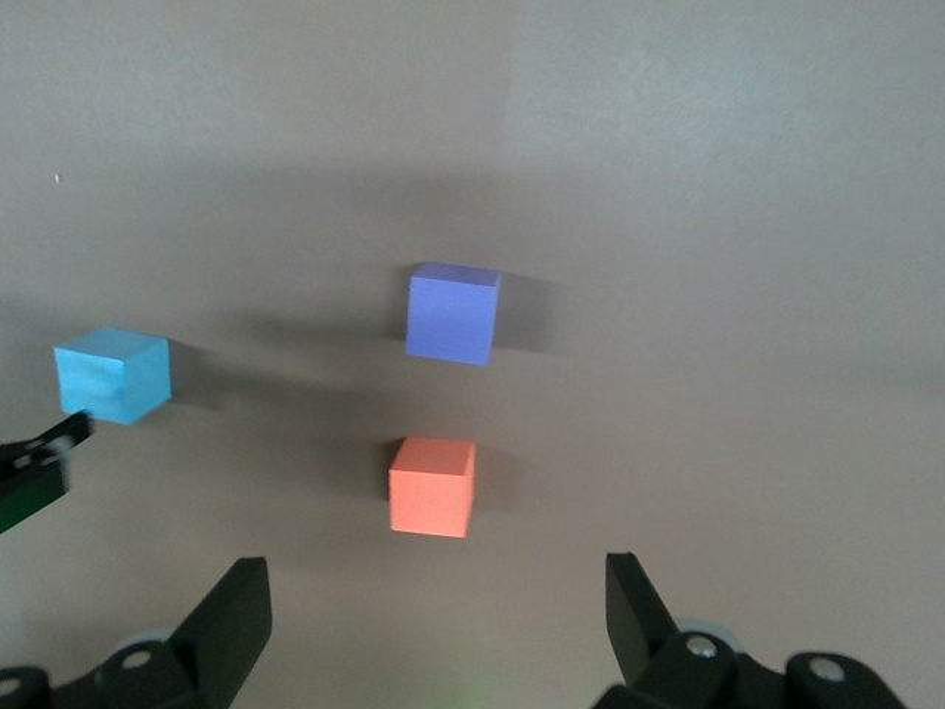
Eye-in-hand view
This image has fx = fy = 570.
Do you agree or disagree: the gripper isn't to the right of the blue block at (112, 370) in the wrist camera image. Disagree.
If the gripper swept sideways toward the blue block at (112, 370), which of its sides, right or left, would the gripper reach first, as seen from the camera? Right.
